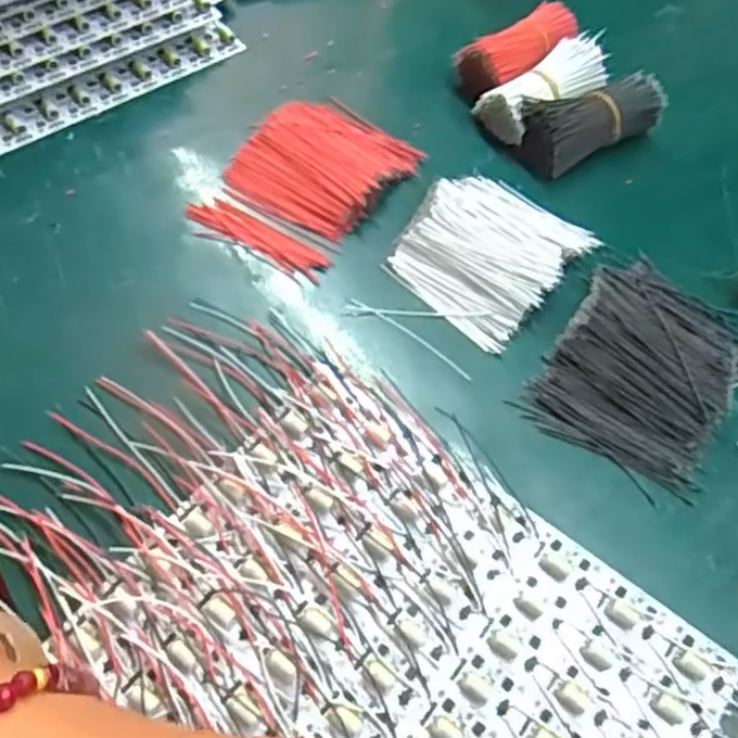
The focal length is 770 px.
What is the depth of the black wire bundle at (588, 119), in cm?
49.8
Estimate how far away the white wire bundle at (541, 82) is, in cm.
50.5
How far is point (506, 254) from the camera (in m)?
0.441
